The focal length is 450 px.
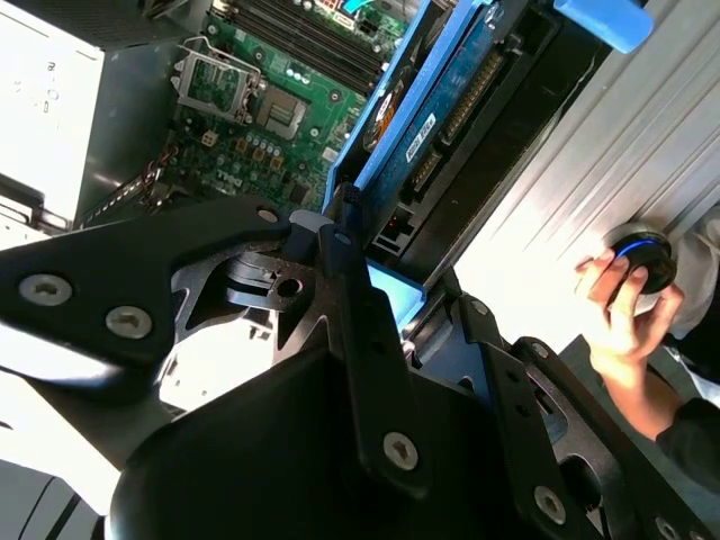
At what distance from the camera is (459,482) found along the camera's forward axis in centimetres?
7.4

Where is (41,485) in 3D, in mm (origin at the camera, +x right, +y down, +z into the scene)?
(-801, 550, 1112)

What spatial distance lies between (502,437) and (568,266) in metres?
0.474

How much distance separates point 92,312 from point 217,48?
388 millimetres

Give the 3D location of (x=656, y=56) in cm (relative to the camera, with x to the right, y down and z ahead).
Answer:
(26.4, -18.7, 39.0)

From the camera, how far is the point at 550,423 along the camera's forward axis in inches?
4.34

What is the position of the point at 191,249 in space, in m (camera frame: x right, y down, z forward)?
(-0.032, -0.004, 0.087)

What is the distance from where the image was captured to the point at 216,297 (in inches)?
4.16

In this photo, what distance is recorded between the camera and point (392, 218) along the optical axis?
0.136 meters

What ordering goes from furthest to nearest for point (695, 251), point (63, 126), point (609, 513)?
point (695, 251)
point (63, 126)
point (609, 513)

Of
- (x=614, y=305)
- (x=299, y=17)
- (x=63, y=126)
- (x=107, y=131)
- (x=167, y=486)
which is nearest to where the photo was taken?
(x=167, y=486)

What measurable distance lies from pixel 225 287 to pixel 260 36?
0.345 meters

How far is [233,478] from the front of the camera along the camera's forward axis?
0.190ft

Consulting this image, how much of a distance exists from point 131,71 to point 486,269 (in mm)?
392

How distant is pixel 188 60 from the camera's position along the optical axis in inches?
14.73

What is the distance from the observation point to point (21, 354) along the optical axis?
0.201ft

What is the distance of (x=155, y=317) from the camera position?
7.0cm

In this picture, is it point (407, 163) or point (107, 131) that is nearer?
point (407, 163)

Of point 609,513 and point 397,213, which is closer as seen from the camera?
point 609,513

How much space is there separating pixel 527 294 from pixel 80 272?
51.7 centimetres

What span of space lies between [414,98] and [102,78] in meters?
0.238

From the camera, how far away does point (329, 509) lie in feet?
0.198

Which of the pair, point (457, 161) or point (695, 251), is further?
point (695, 251)
